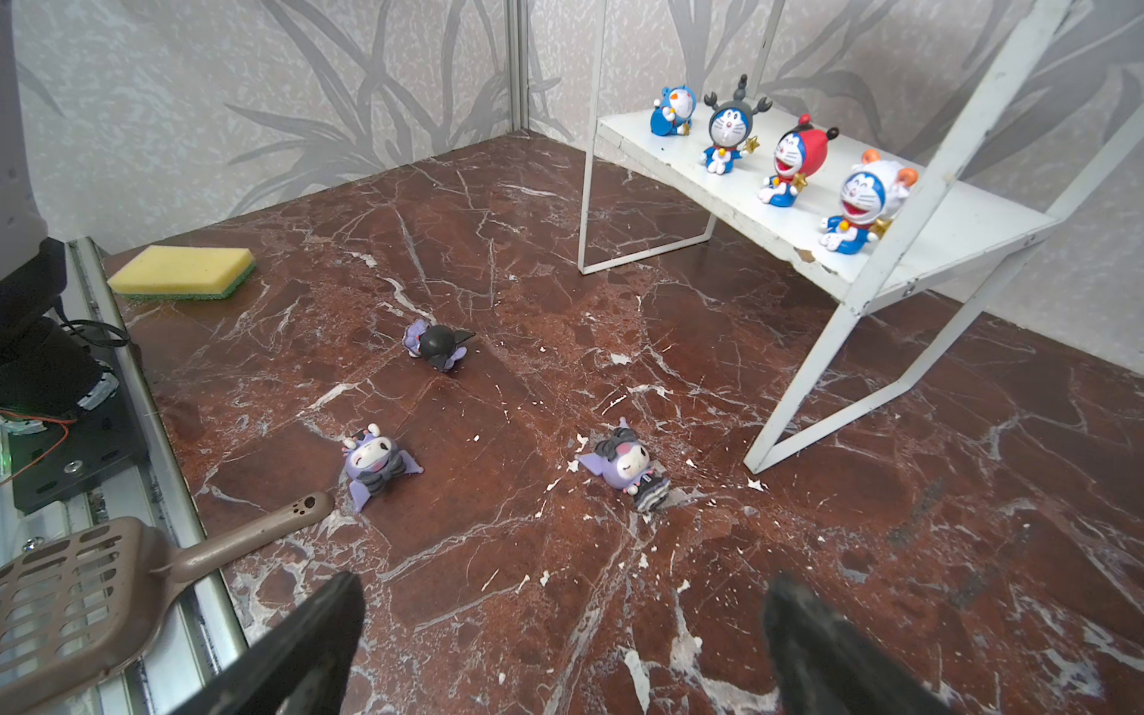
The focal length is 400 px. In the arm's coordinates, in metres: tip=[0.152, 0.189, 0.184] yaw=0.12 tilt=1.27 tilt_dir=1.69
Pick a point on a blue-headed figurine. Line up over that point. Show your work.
Blue-headed figurine: at (673, 110)
Going straight down, the gripper lands at: (551, 712)
Error right in the image: about 0.102 m
Error up in the image: about 0.354 m
Image right, in the arm's axes = (cos(yaw), sin(yaw)) = (cos(0.12), sin(0.12)) = (0.993, 0.120)
Image up, in the arm's axes = (-sin(yaw), cos(yaw)) = (-0.120, 0.993)
Move = error right * image right + error up * image up = 0.102 * (0.993, 0.120) + 0.354 * (-0.120, 0.993) = (0.059, 0.364) m
Target = tip + move = (0.152, 0.189) + (0.059, 0.364) = (0.211, 0.553) m
Length of the move = sqrt(0.059^2 + 0.364^2) = 0.369 m
Lined up before moving (within 0.02 m)? 0.369 >= 0.02, so no
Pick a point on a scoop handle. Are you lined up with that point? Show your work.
Scoop handle: at (196, 559)
Going straight down, the gripper lands at: (551, 712)
Error right in the image: about -0.228 m
Error up in the image: about 0.070 m
Image right, in the arm's axes = (cos(yaw), sin(yaw)) = (cos(0.12), sin(0.12)) = (0.993, 0.120)
Image up, in the arm's axes = (-sin(yaw), cos(yaw)) = (-0.120, 0.993)
Move = error right * image right + error up * image up = -0.228 * (0.993, 0.120) + 0.070 * (-0.120, 0.993) = (-0.235, 0.042) m
Target = tip + move = (0.152, 0.189) + (-0.235, 0.042) = (-0.083, 0.231) m
Length of the move = sqrt((-0.235)^2 + 0.042^2) = 0.239 m
Lined up (within 0.02 m)? 0.239 >= 0.02, so no
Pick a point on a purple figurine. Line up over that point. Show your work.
Purple figurine: at (375, 460)
Going straight down, the gripper lands at: (551, 712)
Error right in the image: about -0.126 m
Error up in the image: about 0.127 m
Image right, in the arm's axes = (cos(yaw), sin(yaw)) = (cos(0.12), sin(0.12)) = (0.993, 0.120)
Image up, in the arm's axes = (-sin(yaw), cos(yaw)) = (-0.120, 0.993)
Move = error right * image right + error up * image up = -0.126 * (0.993, 0.120) + 0.127 * (-0.120, 0.993) = (-0.140, 0.111) m
Target = tip + move = (0.152, 0.189) + (-0.140, 0.111) = (0.012, 0.300) m
Length of the move = sqrt((-0.140)^2 + 0.111^2) = 0.179 m
Lined up before moving (within 0.02 m)? 0.179 >= 0.02, so no
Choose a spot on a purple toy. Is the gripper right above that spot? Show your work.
Purple toy: at (431, 341)
Going straight down, the gripper lands at: (551, 712)
Error right in the image: about -0.112 m
Error up in the image: about 0.245 m
Image right, in the arm's axes = (cos(yaw), sin(yaw)) = (cos(0.12), sin(0.12)) = (0.993, 0.120)
Image up, in the arm's axes = (-sin(yaw), cos(yaw)) = (-0.120, 0.993)
Move = error right * image right + error up * image up = -0.112 * (0.993, 0.120) + 0.245 * (-0.120, 0.993) = (-0.141, 0.230) m
Target = tip + move = (0.152, 0.189) + (-0.141, 0.230) = (0.011, 0.419) m
Length of the move = sqrt((-0.141)^2 + 0.230^2) = 0.270 m
Lined up (within 0.02 m)? 0.270 >= 0.02, so no
